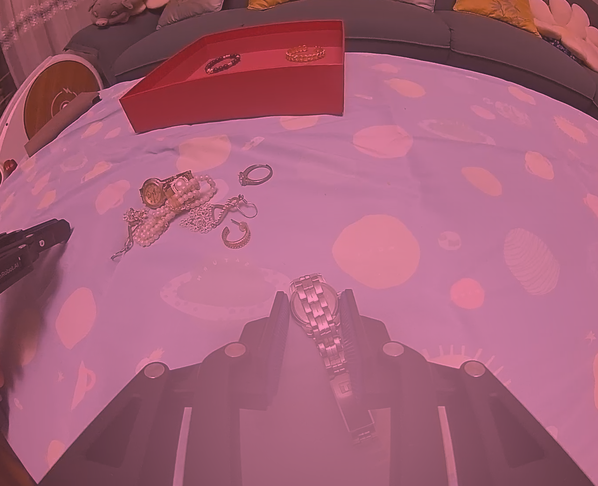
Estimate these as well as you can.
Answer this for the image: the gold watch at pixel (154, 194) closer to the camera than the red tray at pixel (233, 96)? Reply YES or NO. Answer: YES
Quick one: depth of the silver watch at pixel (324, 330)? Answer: 11.6 centimetres
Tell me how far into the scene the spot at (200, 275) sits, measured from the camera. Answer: 14.6 centimetres
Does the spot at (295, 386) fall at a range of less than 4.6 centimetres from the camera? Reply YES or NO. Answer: NO
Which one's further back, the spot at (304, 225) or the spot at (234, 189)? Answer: the spot at (234, 189)
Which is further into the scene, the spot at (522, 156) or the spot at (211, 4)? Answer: the spot at (211, 4)
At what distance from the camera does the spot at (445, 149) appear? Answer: 18.4 centimetres
